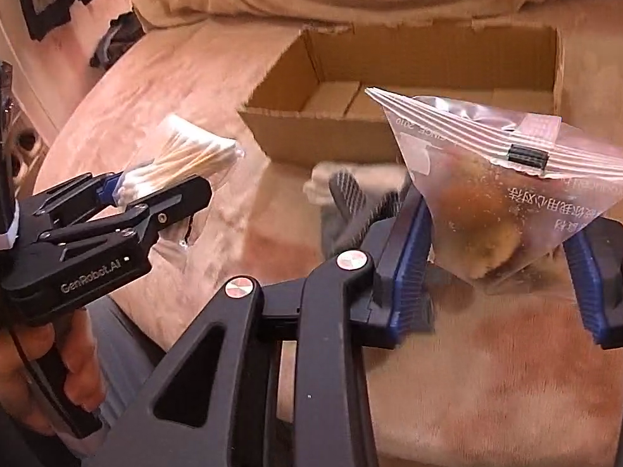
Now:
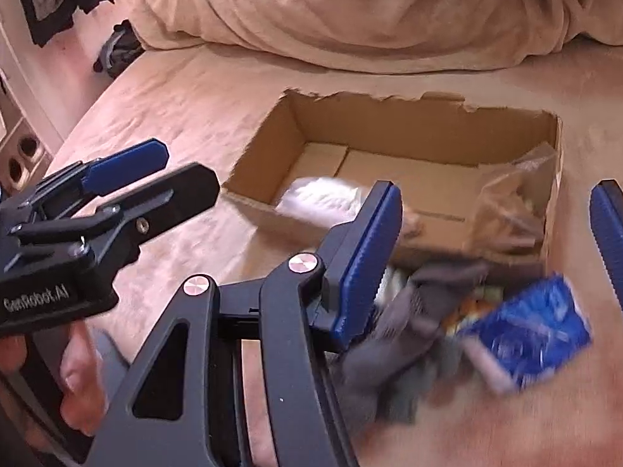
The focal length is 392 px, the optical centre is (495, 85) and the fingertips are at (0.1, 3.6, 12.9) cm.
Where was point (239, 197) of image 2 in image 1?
[259, 109]
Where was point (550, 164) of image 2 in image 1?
[551, 77]
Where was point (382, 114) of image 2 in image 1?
[394, 43]
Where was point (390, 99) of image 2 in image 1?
[404, 26]
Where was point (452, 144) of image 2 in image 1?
[459, 69]
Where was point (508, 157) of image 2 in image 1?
[511, 77]
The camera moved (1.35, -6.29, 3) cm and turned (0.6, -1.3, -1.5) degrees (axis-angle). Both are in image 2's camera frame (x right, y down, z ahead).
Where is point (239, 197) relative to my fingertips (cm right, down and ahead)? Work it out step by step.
Match in image 1: (259, 109)
Lens distortion: too large to triangulate
Depth by eye ≈ 23.7 cm
Right of the camera ≈ -19.0 cm
Down from the camera ≈ 8.3 cm
From the fingertips = (right, down, depth) - fingertips = (-19.0, 8.3, 23.7) - (0.1, 3.6, 12.9) = (-19.1, 4.7, 10.8) cm
Would the fingertips close on that exact spot? no
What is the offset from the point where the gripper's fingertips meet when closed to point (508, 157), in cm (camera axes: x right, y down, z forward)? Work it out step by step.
Match in image 1: (511, 77)
Lens distortion: small
Without the rotation = (511, 77) rotated by (-0.6, 1.3, 1.5) degrees = (520, 82)
Disparity in y = 82 - 157 = -75 px
Pixels from centre = 82 - 85 = -3 px
Depth = (focal length * move down - pixels from centre * move ahead) / disparity = (392 * (-6.29) - (-3) * 3) / (-75) = (-2465.68 - (-9)) / (-75) = -2456.68 / (-75) = 32.8 cm
Right of the camera = (x - centre x) * depth / focal length = (508 - 495) * 32.8 / 392 = 1.1 cm
Down from the camera = (y - centre y) * depth / focal length = (157 - 85) * 32.8 / 392 = 6.0 cm
From the fingertips = (right, down, depth) - fingertips = (1.1, 6.0, 32.8) - (0.1, 3.6, 12.9) = (1.0, 2.4, 19.9) cm
Would the fingertips close on that exact spot? no
